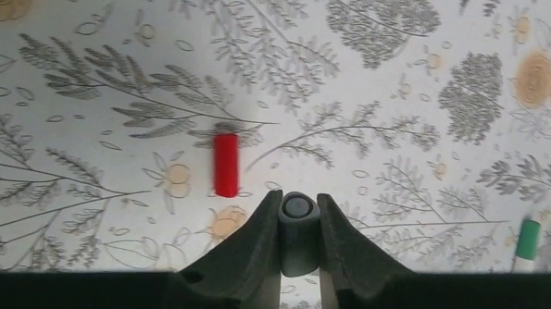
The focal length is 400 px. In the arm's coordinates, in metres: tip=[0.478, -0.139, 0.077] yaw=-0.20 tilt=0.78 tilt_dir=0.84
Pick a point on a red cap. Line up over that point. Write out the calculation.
Red cap: pixel (226, 142)
Where the gripper would land: (246, 162)
Error right in the picture ≈ -0.011 m
Error up in the picture ≈ 0.013 m
Picture right, in the arm's axes = (cos(yaw), sin(yaw)) = (cos(-0.20), sin(-0.20)) = (0.980, -0.199)
Picture up, in the arm's axes = (-sin(yaw), cos(yaw)) = (0.199, 0.980)
Move = error right × picture right + error up × picture up = -0.011 × (0.980, -0.199) + 0.013 × (0.199, 0.980) = (-0.008, 0.015) m
New position = tip + move = (0.478, -0.139) + (-0.008, 0.015) = (0.470, -0.124) m
Length of the move = √((-0.008)² + 0.015²) = 0.017 m
Lined up before moving (within 0.02 m)? 0.017 < 0.02, so yes
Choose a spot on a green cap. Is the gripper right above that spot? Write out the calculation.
Green cap: pixel (531, 228)
Where the gripper would land: (246, 162)
Error right in the picture ≈ 0.232 m
Error up in the picture ≈ -0.077 m
Picture right, in the arm's axes = (cos(yaw), sin(yaw)) = (cos(-0.20), sin(-0.20)) = (0.980, -0.199)
Picture up, in the arm's axes = (-sin(yaw), cos(yaw)) = (0.199, 0.980)
Move = error right × picture right + error up × picture up = 0.232 × (0.980, -0.199) + (-0.077) × (0.199, 0.980) = (0.212, -0.122) m
New position = tip + move = (0.478, -0.139) + (0.212, -0.122) = (0.690, -0.261) m
Length of the move = √(0.212² + (-0.122)²) = 0.245 m
Lined up (within 0.02 m)? 0.245 ≥ 0.02, so no
